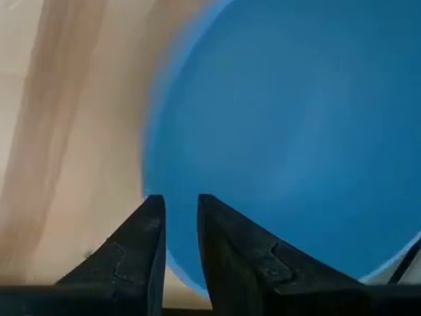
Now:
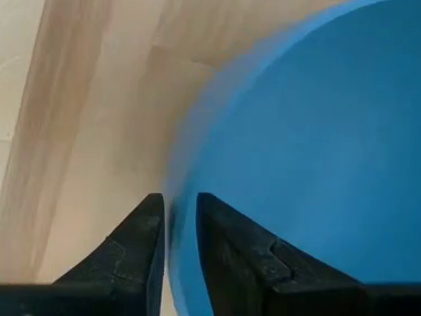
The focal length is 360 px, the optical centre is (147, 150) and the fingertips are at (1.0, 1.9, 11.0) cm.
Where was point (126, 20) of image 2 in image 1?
out of view
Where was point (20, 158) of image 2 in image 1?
[34, 93]
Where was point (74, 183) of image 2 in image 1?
[85, 120]
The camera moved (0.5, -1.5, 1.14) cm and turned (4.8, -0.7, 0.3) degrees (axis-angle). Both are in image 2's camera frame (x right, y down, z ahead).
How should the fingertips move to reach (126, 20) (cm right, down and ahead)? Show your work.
Same point in image 1: out of view, so can't triangulate
Estimated depth: about 15.1 cm
Right of the camera = (x - centre x) * depth / focal length = (126 - 147) * 15.1 / 360 = -0.9 cm
Down from the camera = (y - centre y) * depth / focal length = (20 - 150) * 15.1 / 360 = -5.5 cm
From the fingertips = (right, down, depth) - fingertips = (-0.9, -5.5, 15.1) - (1.0, 1.9, 11.0) = (-1.9, -7.4, 4.1) cm
Is that point where the fingertips would close? no
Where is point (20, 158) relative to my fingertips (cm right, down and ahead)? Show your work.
Same point in image 1: (34, 93)
Lens distortion: small
Without the rotation = (34, 93) rotated by (-4.8, 0.7, -0.3) degrees = (40, 124)
Shift in y = 124 - 158 = -34 px
Pixels from centre = 124 - 150 = -26 px
Depth = (focal length * move down - pixels from centre * move ahead) / shift = (360 * (-1.5) - (-26) * 1.14) / (-34) = (-540 - (-29.64)) / (-34) = -510.36 / (-34) = 15.0 cm
Right of the camera = (x - centre x) * depth / focal length = (20 - 147) * 15.0 / 360 = -5.3 cm
Down from the camera = (y - centre y) * depth / focal length = (158 - 150) * 15.0 / 360 = 0.3 cm
From the fingertips = (right, down, depth) - fingertips = (-5.3, 0.3, 15.0) - (1.0, 1.9, 11.0) = (-6.3, -1.6, 4.0) cm
Is that point where the fingertips would close? no
